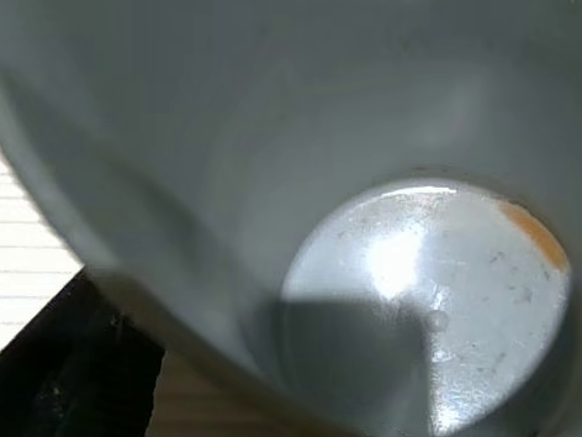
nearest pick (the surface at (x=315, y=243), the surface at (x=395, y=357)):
the surface at (x=395, y=357)
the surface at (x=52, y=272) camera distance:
16 centimeters
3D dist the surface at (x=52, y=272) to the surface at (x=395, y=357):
7 centimeters
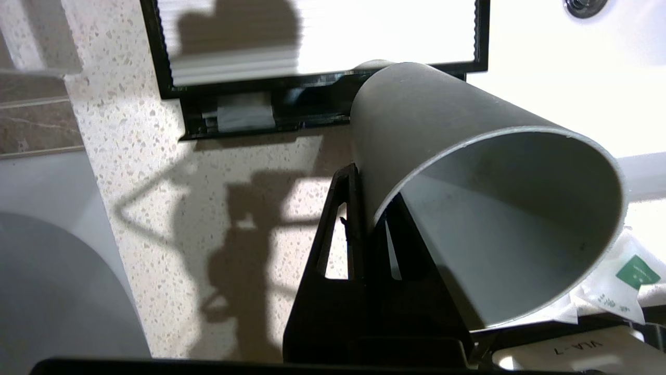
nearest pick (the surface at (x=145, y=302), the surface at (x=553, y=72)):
the surface at (x=145, y=302)
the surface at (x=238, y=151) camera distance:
30 centimeters
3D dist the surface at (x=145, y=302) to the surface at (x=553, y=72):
52 centimeters
